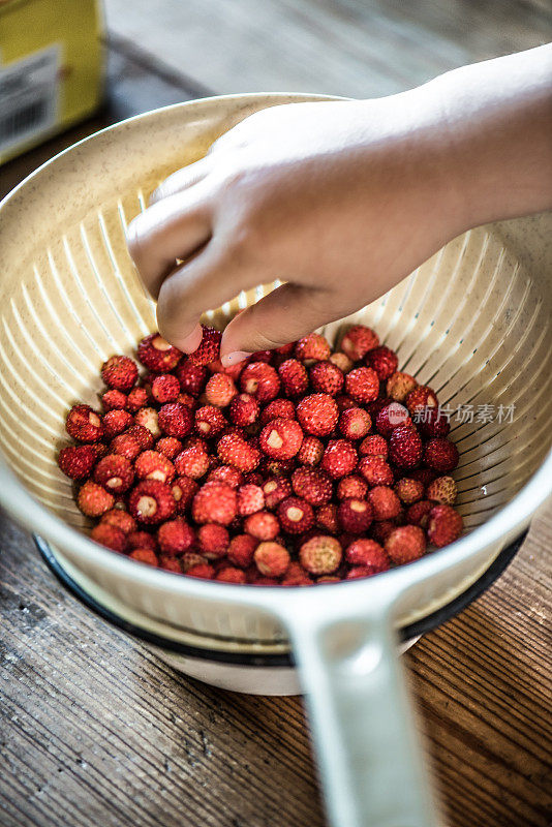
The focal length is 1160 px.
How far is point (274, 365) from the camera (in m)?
0.448
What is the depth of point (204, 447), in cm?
41.9
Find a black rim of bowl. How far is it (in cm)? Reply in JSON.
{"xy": [274, 659], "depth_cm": 33.7}
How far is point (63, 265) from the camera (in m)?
0.417
